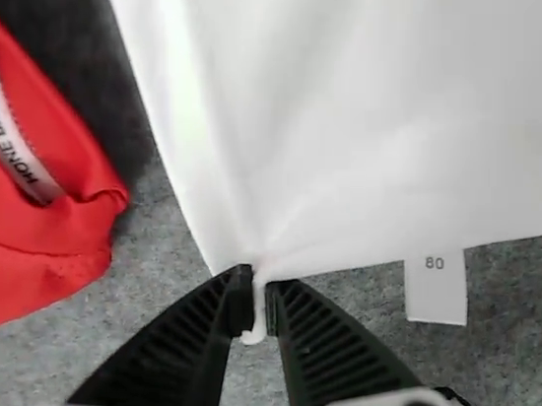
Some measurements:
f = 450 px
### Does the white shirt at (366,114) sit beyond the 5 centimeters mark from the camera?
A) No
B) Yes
B

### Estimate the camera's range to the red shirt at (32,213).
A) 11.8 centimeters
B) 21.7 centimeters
A

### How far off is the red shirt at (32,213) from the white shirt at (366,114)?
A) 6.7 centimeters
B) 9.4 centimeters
B

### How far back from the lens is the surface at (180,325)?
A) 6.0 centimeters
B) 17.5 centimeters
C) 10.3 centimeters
C

